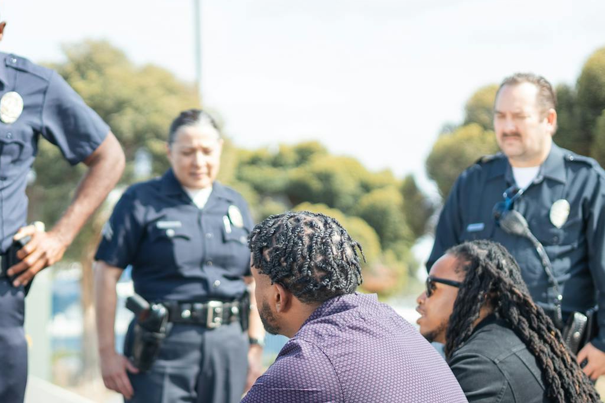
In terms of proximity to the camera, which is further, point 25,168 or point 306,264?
point 25,168

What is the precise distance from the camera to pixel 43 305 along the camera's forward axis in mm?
22691

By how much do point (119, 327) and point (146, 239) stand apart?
87.2 ft

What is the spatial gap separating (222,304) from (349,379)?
8.22ft

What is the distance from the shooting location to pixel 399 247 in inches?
1881

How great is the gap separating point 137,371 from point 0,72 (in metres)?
1.56

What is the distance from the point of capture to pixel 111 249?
486 cm

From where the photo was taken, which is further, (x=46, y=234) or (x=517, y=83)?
(x=517, y=83)

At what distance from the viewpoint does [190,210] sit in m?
4.92

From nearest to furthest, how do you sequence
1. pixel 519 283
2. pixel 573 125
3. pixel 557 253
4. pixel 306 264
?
pixel 306 264 < pixel 519 283 < pixel 557 253 < pixel 573 125

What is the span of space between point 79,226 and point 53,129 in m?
0.38

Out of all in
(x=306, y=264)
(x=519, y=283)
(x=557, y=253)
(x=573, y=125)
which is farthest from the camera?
(x=573, y=125)

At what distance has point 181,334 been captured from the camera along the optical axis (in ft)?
15.4

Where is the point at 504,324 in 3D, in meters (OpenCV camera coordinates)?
(0.60, 0.37, 3.23)

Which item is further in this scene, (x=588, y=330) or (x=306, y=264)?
(x=588, y=330)

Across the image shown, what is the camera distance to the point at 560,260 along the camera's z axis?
4468mm

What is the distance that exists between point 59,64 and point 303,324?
22807mm

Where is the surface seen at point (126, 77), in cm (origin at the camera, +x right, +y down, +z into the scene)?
(-398, -279, 2415)

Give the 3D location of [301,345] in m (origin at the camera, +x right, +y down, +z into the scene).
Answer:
(0.00, 0.32, 2.36)

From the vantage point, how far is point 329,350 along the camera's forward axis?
235 centimetres

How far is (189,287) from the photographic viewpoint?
478cm

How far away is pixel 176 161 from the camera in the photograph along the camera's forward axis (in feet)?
16.4

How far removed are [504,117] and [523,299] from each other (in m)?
1.39
